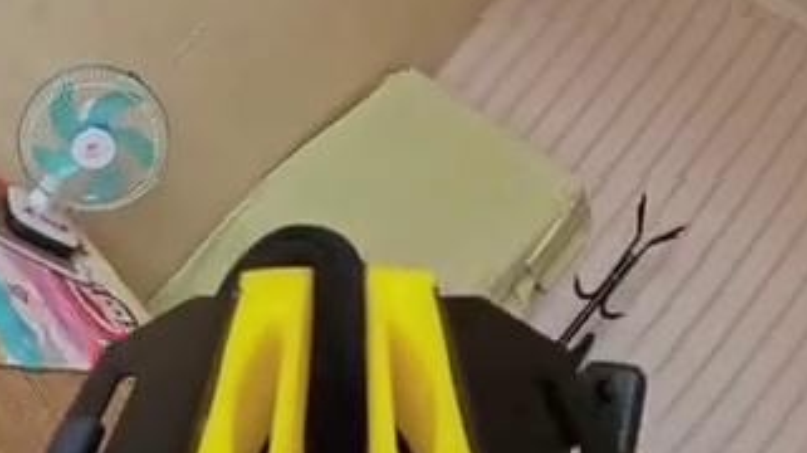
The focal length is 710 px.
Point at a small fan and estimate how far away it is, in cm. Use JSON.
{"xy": [91, 147], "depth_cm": 140.8}
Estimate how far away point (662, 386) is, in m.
2.270
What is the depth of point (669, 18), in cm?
245.5
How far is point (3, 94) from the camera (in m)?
1.415
